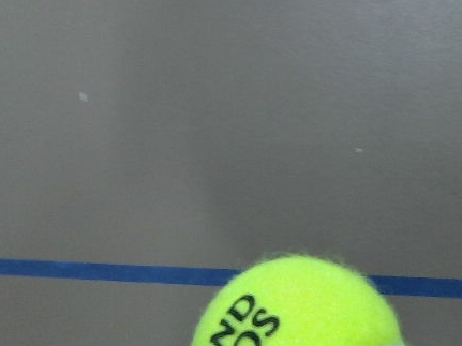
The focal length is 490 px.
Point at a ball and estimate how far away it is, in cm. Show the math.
Pixel: (299, 314)
Edges: (203, 314), (395, 314)
Apparent span = 395 - 203 = 192 px
Real span: about 5.7 cm
Distance from the camera = focal length * real span / apparent span = 490 * 5.7 / 192 = 14.5 cm
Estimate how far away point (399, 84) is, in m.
0.32
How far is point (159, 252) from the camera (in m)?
0.33
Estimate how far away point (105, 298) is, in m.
0.32
